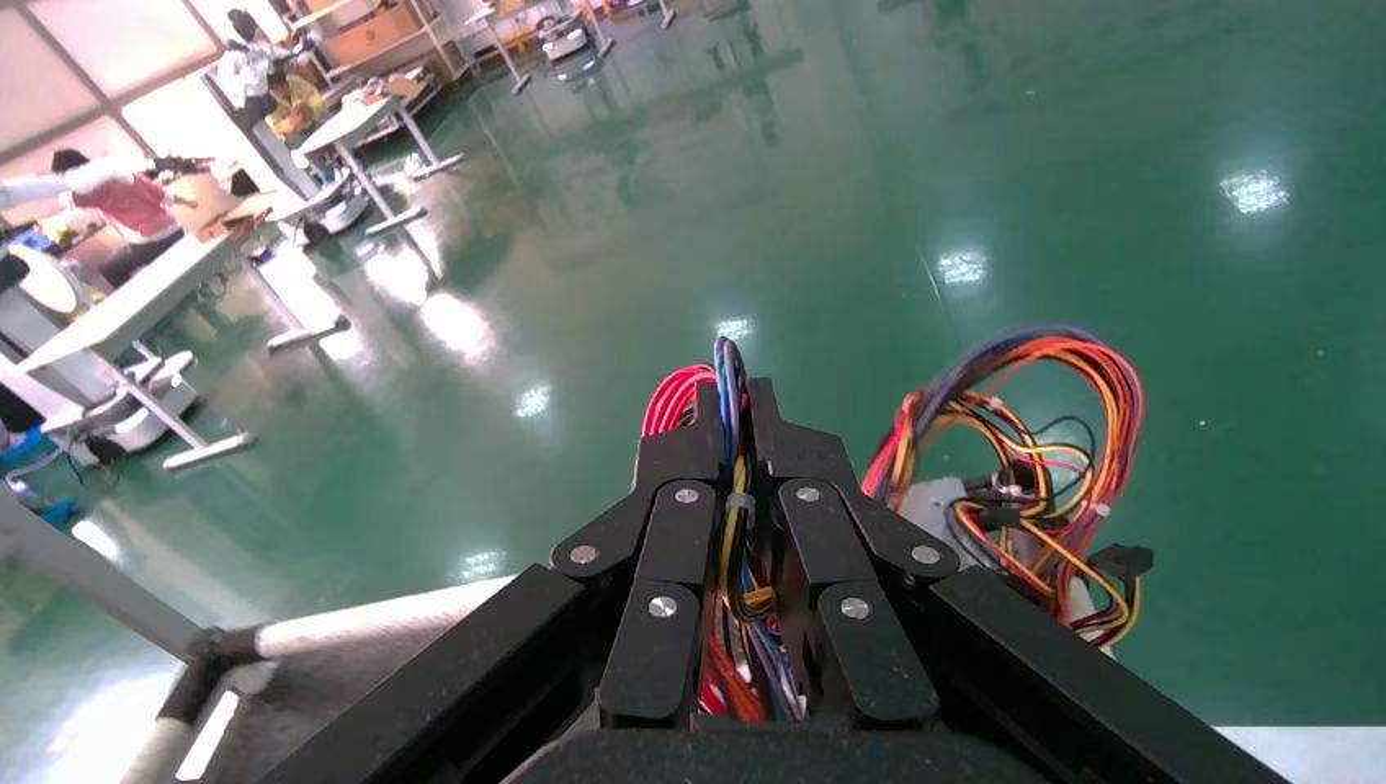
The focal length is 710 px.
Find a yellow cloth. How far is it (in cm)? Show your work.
Position in the image: (286, 126)
Edges: (277, 135), (309, 83)
Size in the image = √((309 − 277)² + (135 − 83)²) = 61 px
True size ≈ 44.6 cm
Distance from the camera = focal length × true size ÷ size in the image = 710 × 44.6 ÷ 61 = 519.1 cm
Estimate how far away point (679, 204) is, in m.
3.20
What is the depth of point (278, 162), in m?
4.85
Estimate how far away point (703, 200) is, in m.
3.13
